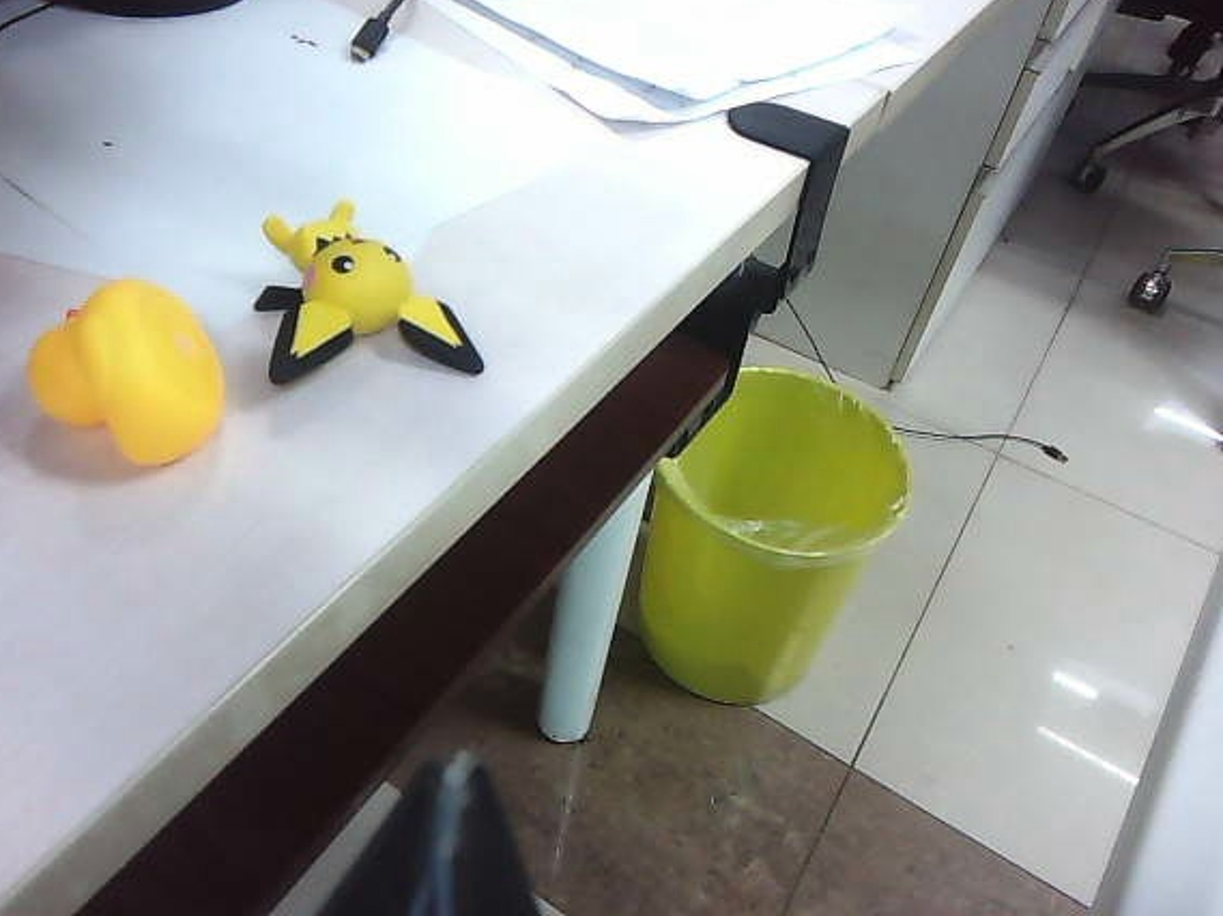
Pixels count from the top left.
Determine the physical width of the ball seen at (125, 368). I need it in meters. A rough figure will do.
Probably around 0.04 m.
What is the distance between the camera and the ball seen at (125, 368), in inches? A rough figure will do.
Roughly 9 in.
